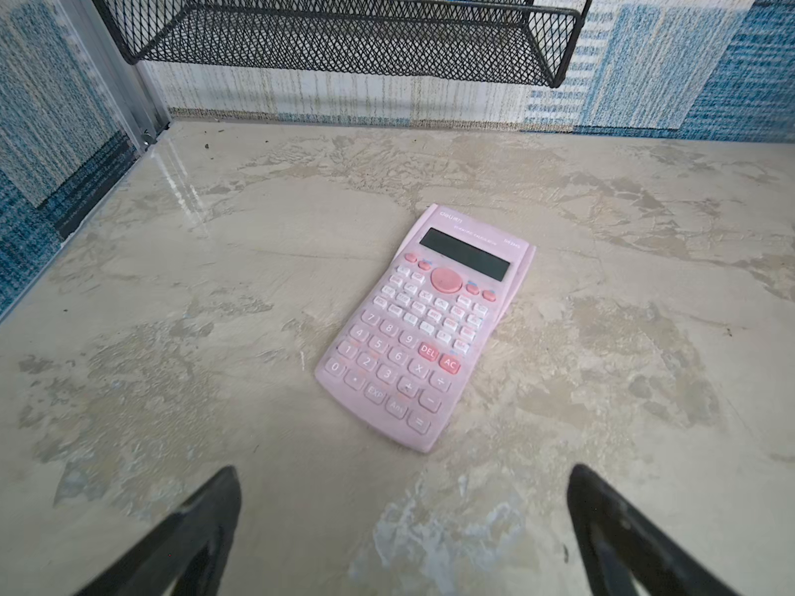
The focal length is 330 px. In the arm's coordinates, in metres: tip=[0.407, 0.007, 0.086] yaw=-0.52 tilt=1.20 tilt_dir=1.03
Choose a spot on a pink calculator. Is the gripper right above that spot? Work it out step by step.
Pink calculator: at (396, 367)
Where the gripper would land: (399, 521)
Gap right in the image ≈ -0.002 m
Gap up in the image ≈ 0.064 m
Image right, in the arm's axes = (cos(yaw), sin(yaw)) = (cos(-0.52), sin(-0.52)) = (0.868, -0.497)
Image up, in the arm's axes = (-sin(yaw), cos(yaw)) = (0.497, 0.868)
Move = gap right * image right + gap up * image up = -0.002 * (0.868, -0.497) + 0.064 * (0.497, 0.868) = (0.030, 0.057) m
New position = tip + move = (0.407, 0.007) + (0.030, 0.057) = (0.437, 0.064) m
Length of the move = sqrt(0.030^2 + 0.057^2) = 0.064 m
Lined up (within 0.02 m)? 0.064 >= 0.02, so no
